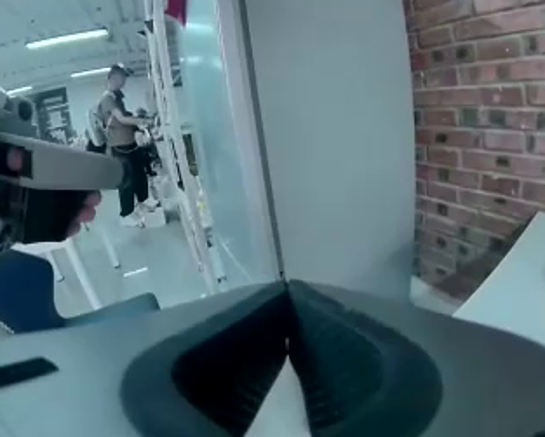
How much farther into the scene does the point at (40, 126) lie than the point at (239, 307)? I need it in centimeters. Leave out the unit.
326.5
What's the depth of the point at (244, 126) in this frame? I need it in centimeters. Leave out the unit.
46.0
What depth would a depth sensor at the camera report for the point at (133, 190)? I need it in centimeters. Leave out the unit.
282.0
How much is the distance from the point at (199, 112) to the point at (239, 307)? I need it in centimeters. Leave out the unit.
68.7
